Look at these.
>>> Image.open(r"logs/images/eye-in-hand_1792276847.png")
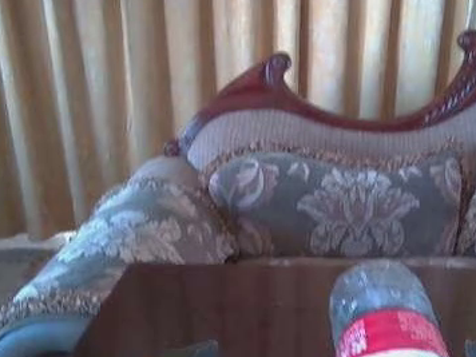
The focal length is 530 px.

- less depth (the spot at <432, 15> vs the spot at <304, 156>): The spot at <304, 156>.
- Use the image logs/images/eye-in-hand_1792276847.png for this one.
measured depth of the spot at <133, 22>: 7 feet.
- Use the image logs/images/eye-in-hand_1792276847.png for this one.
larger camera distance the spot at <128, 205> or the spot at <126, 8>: The spot at <126, 8>.
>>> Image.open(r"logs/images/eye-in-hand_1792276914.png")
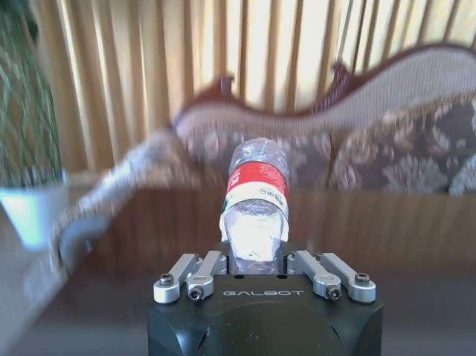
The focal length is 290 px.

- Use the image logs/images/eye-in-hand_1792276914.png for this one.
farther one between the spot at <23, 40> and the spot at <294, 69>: The spot at <294, 69>.
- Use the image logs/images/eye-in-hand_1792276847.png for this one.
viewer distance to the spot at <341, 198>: 4 feet.
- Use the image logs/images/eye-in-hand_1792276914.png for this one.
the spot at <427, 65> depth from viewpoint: 5 feet.
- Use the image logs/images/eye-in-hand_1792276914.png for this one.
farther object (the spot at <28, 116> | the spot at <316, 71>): The spot at <316, 71>.
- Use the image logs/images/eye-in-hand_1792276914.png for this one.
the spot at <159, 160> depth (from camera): 4 feet.
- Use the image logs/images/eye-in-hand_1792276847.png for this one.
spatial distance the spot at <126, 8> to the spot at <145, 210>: 4 feet.
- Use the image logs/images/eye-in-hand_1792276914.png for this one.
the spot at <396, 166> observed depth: 4 feet.
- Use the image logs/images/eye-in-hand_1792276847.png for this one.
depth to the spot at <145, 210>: 4 feet.
